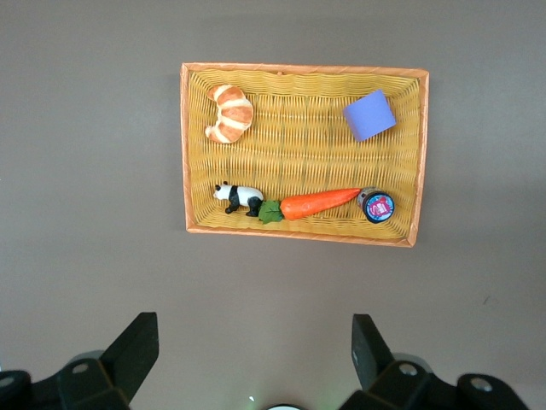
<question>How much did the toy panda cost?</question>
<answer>Can't tell from the photo.</answer>
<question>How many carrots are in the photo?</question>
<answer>One</answer>
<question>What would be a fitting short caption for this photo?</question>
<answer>Assorted small items in a woven basket</answer>
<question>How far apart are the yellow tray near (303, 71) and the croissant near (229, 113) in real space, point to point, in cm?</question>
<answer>approximately 13.9 cm</answer>
